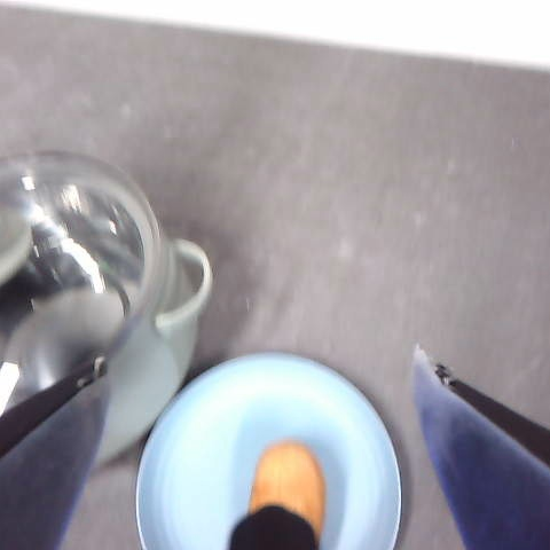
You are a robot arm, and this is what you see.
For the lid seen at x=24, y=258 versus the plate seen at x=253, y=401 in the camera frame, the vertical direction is up.
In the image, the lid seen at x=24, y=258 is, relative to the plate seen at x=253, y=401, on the left.
